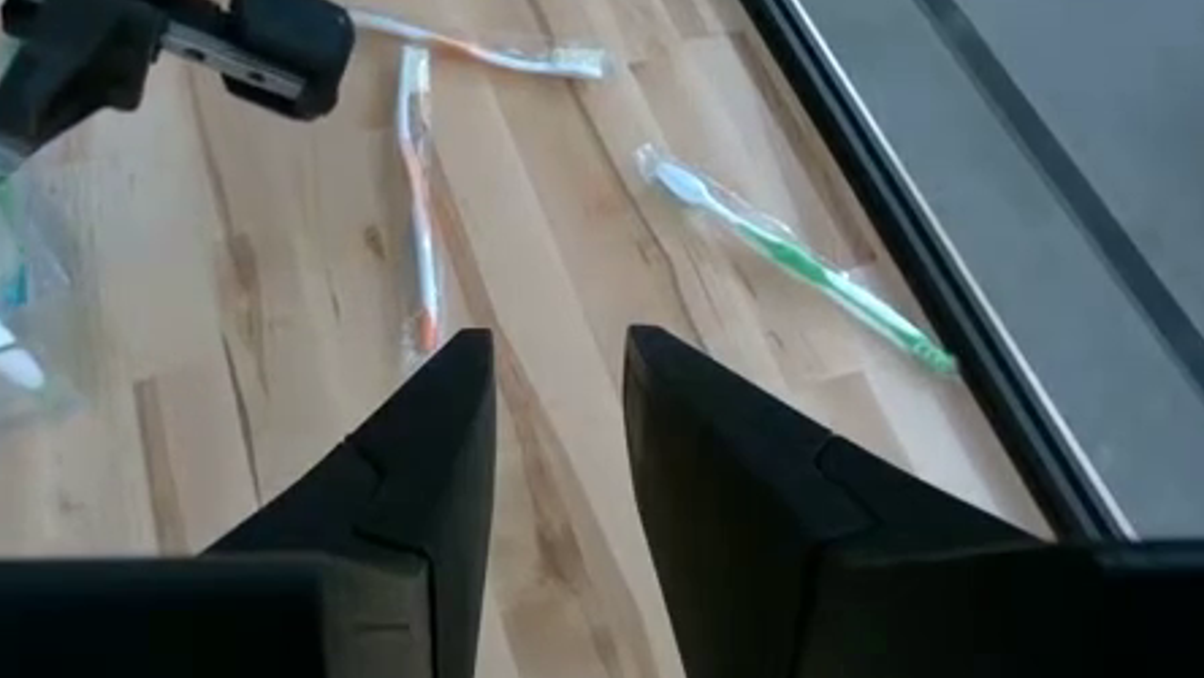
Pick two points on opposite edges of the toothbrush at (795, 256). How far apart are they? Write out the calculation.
Physical size ≈ 19.9 cm
Edges: (639, 152), (955, 362)
Size in pixels = √((955 - 639)² + (362 - 152)²) = 379 px
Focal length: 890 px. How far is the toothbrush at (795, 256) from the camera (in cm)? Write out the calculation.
Distance from the camera = focal length · physical size / size in pixels = 890 · 19.9 / 379 = 46.7 cm
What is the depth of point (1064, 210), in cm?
161.5
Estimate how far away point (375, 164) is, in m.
0.483
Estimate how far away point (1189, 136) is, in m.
1.756
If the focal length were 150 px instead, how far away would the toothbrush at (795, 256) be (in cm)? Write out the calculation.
Distance from the camera = focal length · physical size / size in pixels = 150 · 19.9 / 379 = 7.9 cm
